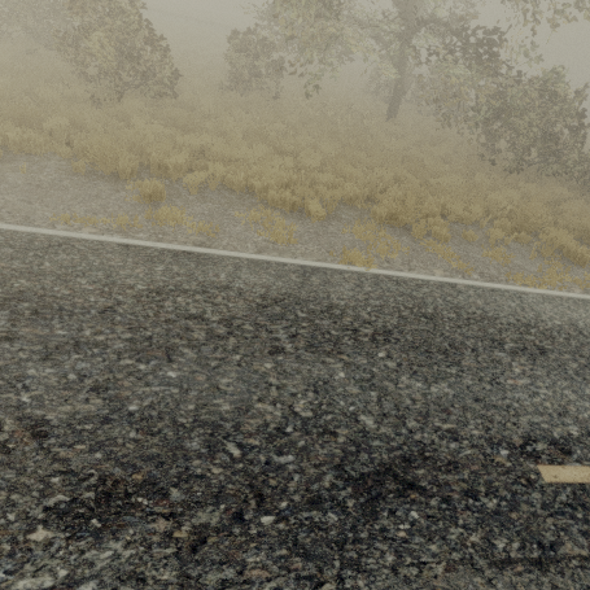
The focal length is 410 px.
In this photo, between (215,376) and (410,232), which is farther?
(410,232)

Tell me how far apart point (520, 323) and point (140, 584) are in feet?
18.7

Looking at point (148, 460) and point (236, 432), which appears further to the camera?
point (236, 432)

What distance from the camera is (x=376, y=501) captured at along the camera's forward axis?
11.6 feet

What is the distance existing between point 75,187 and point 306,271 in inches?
184

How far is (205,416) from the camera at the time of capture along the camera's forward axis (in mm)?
3956

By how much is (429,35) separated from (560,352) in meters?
10.9

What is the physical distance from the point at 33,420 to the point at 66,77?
43.8 feet

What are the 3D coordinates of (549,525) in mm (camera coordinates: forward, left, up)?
(3566, -2212, -1992)

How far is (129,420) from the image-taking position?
3814 mm

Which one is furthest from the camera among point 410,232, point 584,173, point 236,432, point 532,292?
point 584,173

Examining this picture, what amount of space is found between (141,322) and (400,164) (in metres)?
9.80

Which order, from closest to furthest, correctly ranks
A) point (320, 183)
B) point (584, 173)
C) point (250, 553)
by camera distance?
point (250, 553)
point (320, 183)
point (584, 173)

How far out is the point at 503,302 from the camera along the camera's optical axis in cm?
663

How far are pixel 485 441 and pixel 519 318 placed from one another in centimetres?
285

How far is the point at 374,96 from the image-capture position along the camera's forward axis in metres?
22.1

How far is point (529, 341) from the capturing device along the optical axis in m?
5.78

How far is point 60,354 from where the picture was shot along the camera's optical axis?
169 inches

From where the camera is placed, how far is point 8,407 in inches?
148

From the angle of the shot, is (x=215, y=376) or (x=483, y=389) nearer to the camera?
(x=215, y=376)

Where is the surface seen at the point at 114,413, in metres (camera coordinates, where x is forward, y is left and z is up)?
(3.86, 1.56, -1.02)

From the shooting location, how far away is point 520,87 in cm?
1208

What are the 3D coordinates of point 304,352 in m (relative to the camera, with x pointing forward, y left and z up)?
(4.86, -0.12, -0.65)
